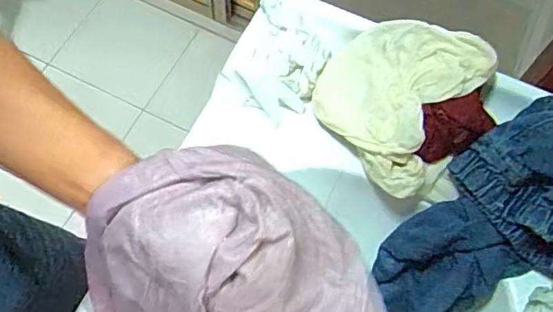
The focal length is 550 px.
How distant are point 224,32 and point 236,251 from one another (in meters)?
1.34

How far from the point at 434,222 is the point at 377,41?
7.34 inches

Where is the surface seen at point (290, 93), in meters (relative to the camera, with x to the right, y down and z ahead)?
(0.015, -0.064, 0.561)

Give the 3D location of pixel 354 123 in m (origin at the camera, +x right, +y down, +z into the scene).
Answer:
(0.075, -0.031, 0.529)

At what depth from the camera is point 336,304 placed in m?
0.34

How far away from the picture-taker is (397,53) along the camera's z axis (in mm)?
534

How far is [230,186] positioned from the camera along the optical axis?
1.017ft

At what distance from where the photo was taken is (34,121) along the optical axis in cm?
32.1

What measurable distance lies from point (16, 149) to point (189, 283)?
0.13 metres

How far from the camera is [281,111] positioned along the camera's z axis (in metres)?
0.57

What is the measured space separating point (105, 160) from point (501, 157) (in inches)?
13.40

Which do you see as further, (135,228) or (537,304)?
(537,304)

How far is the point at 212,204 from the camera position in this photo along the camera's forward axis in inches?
12.26

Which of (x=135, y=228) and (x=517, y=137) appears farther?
(x=517, y=137)

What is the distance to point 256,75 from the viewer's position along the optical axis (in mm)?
543

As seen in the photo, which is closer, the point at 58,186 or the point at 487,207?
the point at 58,186

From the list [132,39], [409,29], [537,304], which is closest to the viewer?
[537,304]

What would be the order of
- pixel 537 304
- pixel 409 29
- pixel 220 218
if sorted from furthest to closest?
pixel 409 29
pixel 537 304
pixel 220 218

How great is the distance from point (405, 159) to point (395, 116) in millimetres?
42

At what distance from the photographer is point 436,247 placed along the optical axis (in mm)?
525

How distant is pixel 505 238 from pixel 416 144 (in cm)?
11.7

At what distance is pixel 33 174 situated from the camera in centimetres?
33.5

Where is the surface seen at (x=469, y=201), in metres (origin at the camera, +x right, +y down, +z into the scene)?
(0.180, 0.043, 0.508)
